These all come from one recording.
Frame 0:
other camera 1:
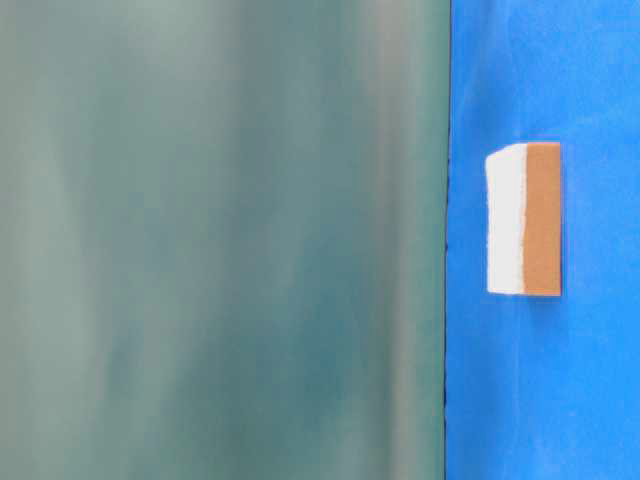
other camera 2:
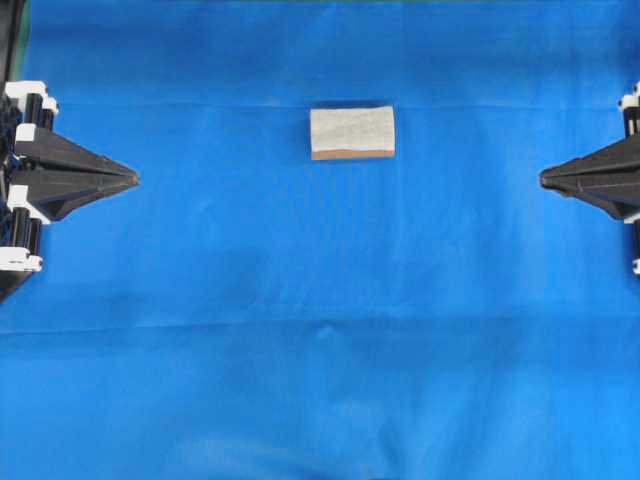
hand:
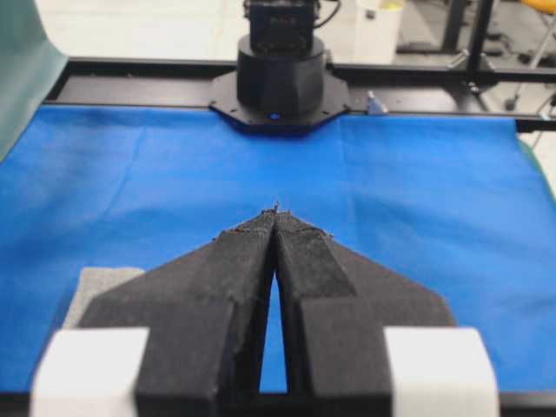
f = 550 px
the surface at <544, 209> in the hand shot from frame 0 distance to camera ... 61.8 centimeters
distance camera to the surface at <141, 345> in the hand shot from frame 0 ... 7.9 centimeters
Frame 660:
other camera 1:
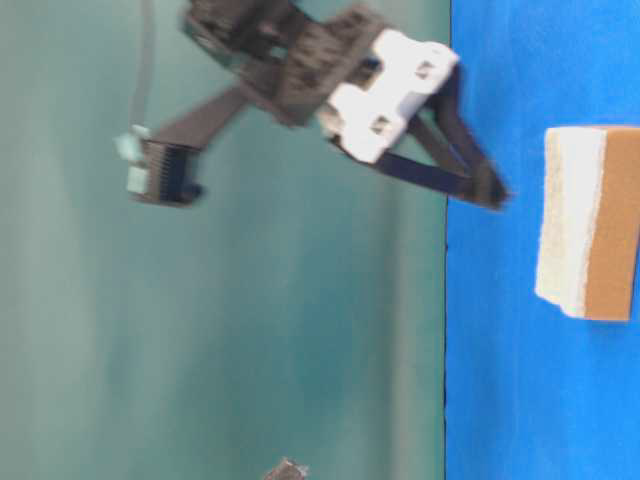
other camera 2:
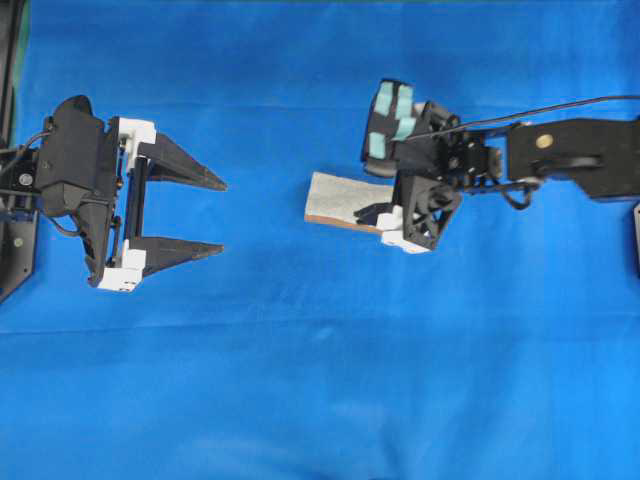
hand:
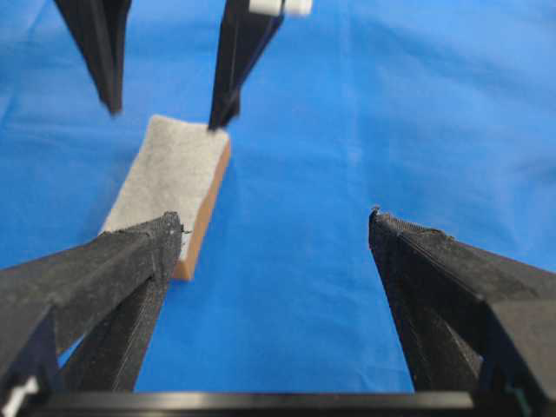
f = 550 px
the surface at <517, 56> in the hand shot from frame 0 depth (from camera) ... 300.4 centimeters
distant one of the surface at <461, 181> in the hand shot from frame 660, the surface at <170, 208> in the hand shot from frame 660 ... The surface at <461, 181> in the hand shot from frame 660
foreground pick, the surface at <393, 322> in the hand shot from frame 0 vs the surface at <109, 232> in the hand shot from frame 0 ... The surface at <393, 322> in the hand shot from frame 0
